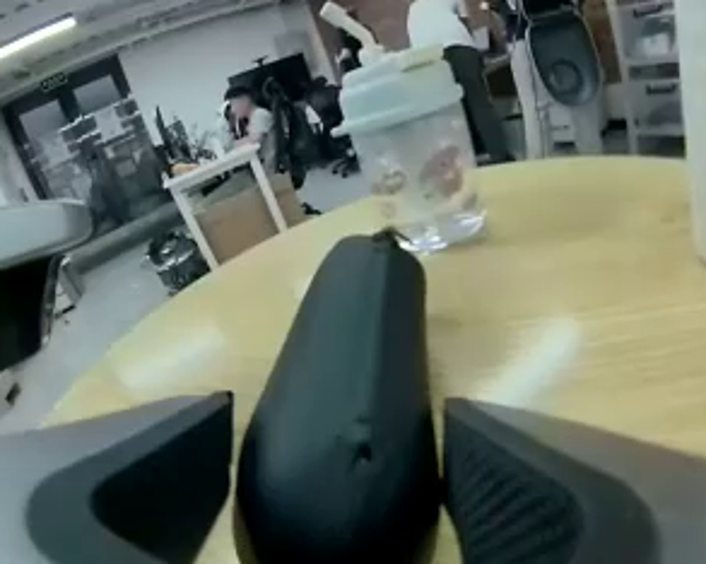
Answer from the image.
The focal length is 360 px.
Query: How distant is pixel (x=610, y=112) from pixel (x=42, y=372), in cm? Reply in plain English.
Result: That's roughly 486 cm.
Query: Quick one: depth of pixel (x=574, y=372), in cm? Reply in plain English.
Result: It's roughly 15 cm from the lens.
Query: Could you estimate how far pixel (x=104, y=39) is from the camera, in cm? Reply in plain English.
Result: 356 cm or so.
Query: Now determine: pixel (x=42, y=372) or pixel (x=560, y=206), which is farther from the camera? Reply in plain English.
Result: Pixel (x=42, y=372).
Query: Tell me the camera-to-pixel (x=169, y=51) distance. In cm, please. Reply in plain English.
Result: Approximately 424 cm.
